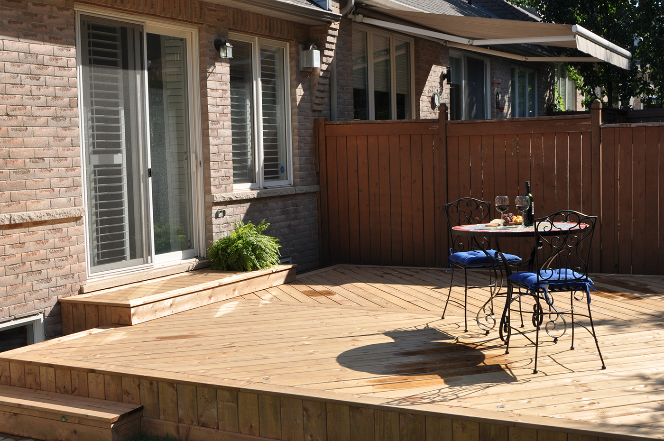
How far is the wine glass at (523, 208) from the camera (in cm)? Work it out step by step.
Opposite edges: (522, 196), (523, 221)
Real size ≈ 19.9 cm
Size in pixels = √((523 − 522)² + (221 − 196)²) = 25 px
Focal length ≈ 660 px
Depth = focal length × real size / size in pixels = 660 × 19.9 / 25 = 525.4 cm
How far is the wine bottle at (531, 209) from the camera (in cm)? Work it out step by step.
Opposite edges: (529, 181), (529, 226)
Real size ≈ 34.3 cm
Size in pixels = 226 − 181 = 45 px
Depth = focal length × real size / size in pixels = 660 × 34.3 / 45 = 503.1 cm
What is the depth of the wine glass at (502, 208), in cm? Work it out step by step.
Opposite edges: (501, 196), (501, 223)
Real size ≈ 21.5 cm
Size in pixels = 223 − 196 = 27 px
Depth = focal length × real size / size in pixels = 660 × 21.5 / 27 = 525.6 cm
